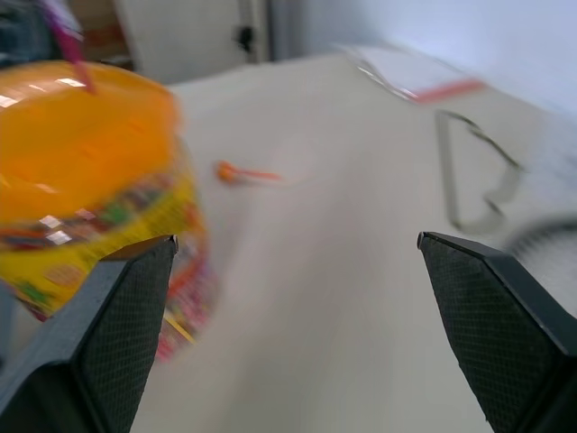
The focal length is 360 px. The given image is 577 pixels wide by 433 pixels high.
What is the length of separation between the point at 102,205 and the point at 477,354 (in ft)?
0.55

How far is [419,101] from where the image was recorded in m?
0.60

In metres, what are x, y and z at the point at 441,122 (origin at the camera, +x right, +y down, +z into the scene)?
(0.237, -0.140, 0.530)

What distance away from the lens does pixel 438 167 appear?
437mm

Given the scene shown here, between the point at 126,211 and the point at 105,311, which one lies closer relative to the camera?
the point at 105,311

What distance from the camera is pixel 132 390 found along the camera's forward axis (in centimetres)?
7.1

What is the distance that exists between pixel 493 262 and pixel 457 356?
0.03 meters

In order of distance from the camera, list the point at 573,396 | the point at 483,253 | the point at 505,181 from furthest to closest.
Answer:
the point at 505,181, the point at 483,253, the point at 573,396

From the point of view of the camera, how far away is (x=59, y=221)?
0.17 metres

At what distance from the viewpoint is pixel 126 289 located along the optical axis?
70 mm

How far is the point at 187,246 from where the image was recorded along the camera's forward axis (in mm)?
233

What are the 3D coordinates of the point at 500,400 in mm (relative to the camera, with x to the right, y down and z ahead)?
(42, 35, 67)

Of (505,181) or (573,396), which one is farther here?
(505,181)

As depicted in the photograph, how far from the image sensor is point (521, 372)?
0.205ft

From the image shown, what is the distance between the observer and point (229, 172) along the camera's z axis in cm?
44.4

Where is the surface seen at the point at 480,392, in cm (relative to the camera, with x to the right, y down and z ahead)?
(4.1, 3.7, 7.3)

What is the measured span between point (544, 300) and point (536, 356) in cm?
1.1

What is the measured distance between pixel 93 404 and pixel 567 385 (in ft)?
0.25

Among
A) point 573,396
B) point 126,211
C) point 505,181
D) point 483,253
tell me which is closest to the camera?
point 573,396

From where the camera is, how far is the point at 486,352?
0.07 meters

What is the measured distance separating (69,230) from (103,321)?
0.14m

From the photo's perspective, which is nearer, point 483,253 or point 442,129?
point 483,253

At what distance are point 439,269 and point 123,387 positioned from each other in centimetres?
7.8
